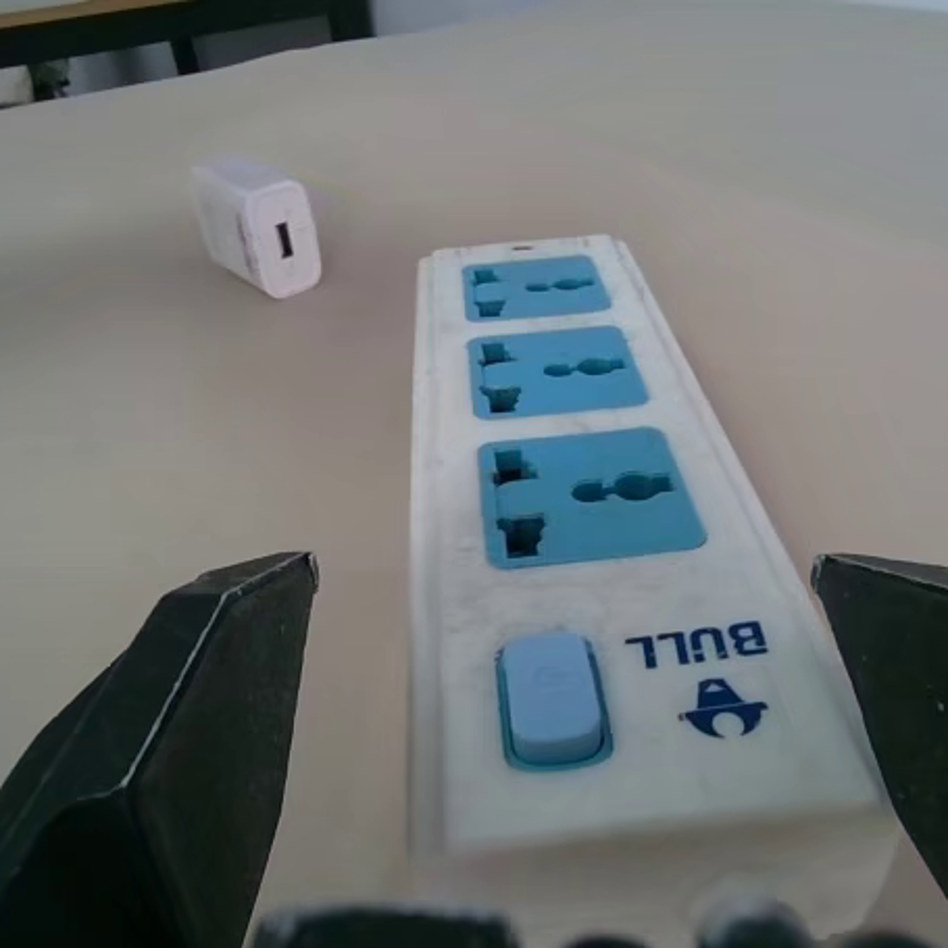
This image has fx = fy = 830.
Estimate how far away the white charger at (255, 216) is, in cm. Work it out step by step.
Real span: about 4.5 cm
Edges: (245, 165), (271, 295)
Apparent span = sqrt((271 - 245)^2 + (295 - 165)^2) = 133 px
Depth = focal length * real span / apparent span = 830 * 4.5 / 133 = 28.1 cm
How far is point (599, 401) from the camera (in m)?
0.154
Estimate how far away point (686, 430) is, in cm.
14.7
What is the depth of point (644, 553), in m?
0.121
